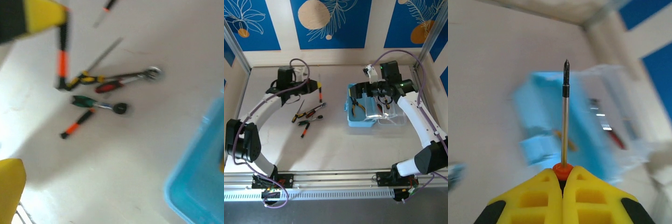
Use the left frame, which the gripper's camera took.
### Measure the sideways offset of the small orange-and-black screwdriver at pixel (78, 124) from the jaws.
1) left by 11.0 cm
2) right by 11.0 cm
1)

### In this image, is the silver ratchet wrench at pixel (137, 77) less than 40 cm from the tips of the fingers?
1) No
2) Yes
2)

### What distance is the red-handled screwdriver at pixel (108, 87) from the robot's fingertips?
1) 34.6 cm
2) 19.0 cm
1)

